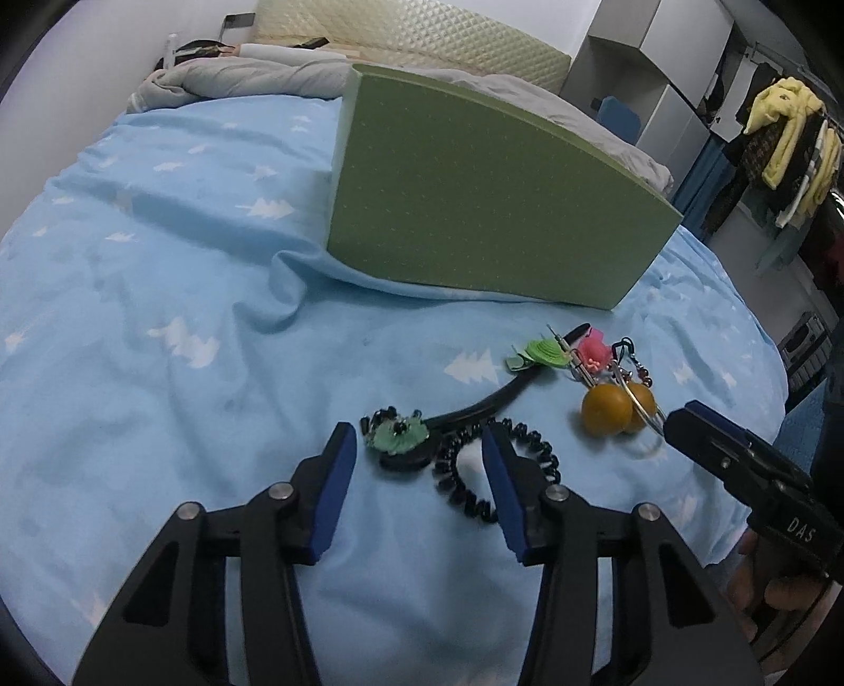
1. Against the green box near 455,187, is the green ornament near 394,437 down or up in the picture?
down
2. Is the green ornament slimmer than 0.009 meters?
Nope.
